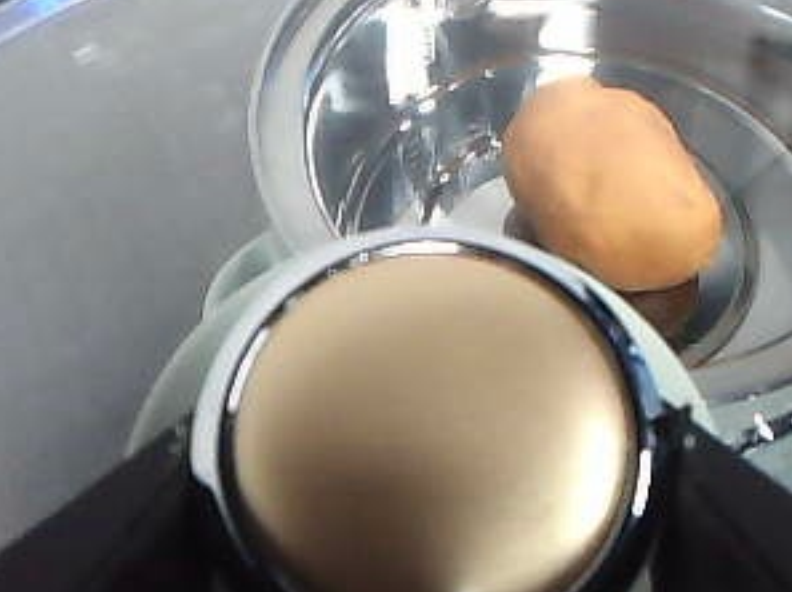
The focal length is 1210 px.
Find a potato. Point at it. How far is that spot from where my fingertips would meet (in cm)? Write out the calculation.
Where the fingertips would meet: at (430, 443), depth ≈ 13.3 cm
Potato: at (614, 177), depth ≈ 44.7 cm
Ahead = object depth - fingertip depth = 44.7 - 13.3 = 31.4 cm
Right of the fingertips ≈ 6.8 cm
Down from the fingertips ≈ -3.5 cm
Straight-line distance = sqrt(ahead^2 + right^2 + down^2) = sqrt(31.4^2 + 6.8^2 + (-3.5)^2) = 32.3 cm
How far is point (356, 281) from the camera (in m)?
0.12
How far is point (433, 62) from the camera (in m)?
0.44
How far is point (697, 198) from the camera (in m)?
0.46
